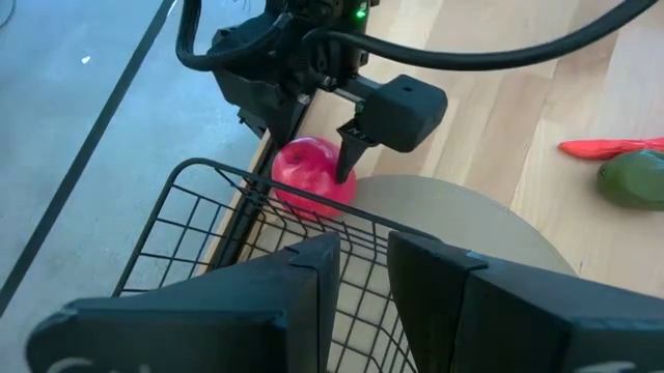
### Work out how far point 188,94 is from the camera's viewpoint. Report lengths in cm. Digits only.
147.3

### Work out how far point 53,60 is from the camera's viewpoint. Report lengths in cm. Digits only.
167.3

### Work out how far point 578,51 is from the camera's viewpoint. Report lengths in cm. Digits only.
36.5

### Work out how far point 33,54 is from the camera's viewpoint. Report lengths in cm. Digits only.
170.6

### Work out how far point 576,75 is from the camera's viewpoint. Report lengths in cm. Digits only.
35.9

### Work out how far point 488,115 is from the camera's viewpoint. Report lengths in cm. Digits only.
36.5

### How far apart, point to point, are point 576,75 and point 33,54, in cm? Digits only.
232.3

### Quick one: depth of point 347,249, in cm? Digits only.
35.4

